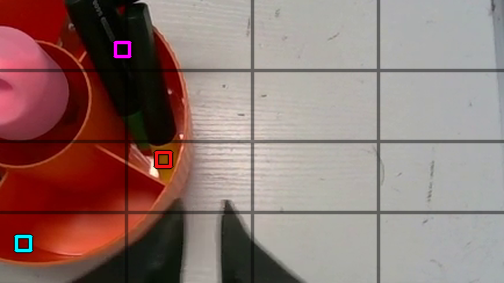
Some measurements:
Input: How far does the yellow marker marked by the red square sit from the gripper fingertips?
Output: 4.6 in.
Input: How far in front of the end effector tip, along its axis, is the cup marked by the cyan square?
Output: 1.8 in.
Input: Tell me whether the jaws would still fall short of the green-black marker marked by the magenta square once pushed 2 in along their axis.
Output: Yes.
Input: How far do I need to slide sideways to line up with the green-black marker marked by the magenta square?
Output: 1.8 in left.
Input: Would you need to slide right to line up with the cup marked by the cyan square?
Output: No.
